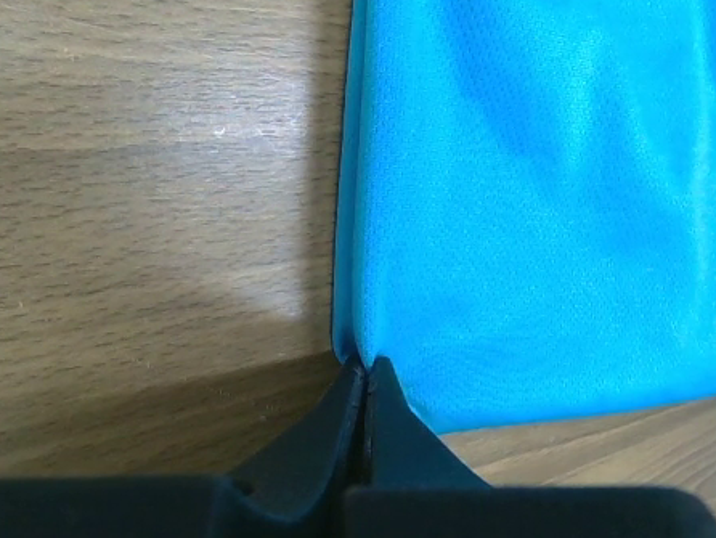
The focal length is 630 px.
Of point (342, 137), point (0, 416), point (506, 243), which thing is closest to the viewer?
point (0, 416)

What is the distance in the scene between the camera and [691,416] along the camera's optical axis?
0.23 meters

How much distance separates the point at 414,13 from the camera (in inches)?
5.59

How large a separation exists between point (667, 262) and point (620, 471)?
7.7 centimetres

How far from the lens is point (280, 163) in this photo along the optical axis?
136 millimetres

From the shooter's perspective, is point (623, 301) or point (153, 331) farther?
point (623, 301)

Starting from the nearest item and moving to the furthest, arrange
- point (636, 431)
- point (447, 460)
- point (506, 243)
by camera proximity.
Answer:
point (447, 460) < point (506, 243) < point (636, 431)

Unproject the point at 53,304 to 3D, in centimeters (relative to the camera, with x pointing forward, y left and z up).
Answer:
(11.8, 5.6, -0.7)

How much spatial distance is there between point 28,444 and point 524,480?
0.452ft

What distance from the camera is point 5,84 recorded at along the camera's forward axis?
11.0cm

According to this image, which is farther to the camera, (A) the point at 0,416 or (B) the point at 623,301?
(B) the point at 623,301

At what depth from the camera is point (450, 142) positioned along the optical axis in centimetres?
15.1

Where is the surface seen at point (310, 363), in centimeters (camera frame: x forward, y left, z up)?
(14.7, 1.1, -2.2)

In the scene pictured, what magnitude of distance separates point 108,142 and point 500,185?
92 millimetres

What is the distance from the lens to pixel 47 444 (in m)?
0.12

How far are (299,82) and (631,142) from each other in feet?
0.33

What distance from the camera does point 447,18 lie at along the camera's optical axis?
14.6cm

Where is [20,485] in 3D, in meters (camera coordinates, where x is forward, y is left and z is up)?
(0.034, 0.018, -0.012)

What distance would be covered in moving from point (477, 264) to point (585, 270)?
0.04 m

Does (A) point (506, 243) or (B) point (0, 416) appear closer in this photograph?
(B) point (0, 416)

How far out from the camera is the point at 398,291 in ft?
0.49

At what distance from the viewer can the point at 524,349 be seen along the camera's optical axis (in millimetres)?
170

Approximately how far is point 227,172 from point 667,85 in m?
0.14
